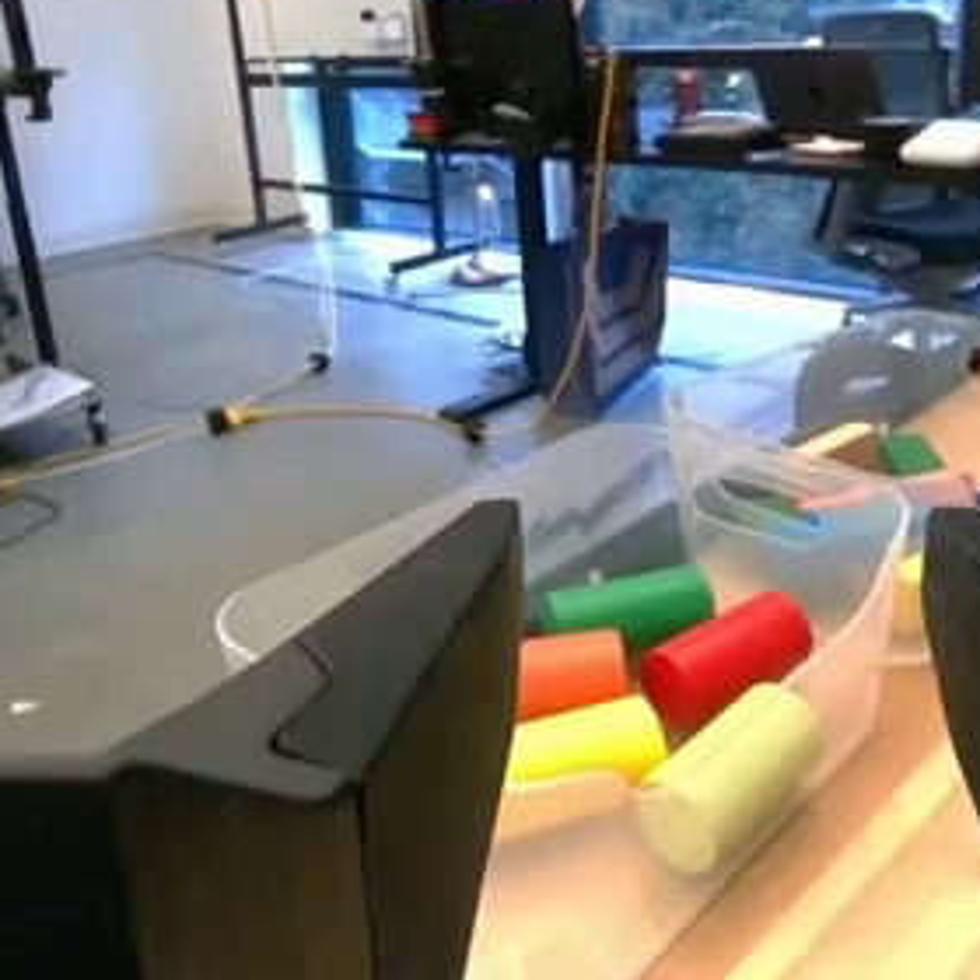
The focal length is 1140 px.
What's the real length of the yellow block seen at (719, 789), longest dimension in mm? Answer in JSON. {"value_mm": 63}
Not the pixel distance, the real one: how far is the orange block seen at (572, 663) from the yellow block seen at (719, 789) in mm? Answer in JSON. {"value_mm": 74}
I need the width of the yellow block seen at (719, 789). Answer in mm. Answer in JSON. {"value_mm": 32}
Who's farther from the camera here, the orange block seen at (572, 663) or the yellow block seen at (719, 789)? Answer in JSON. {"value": "orange block"}
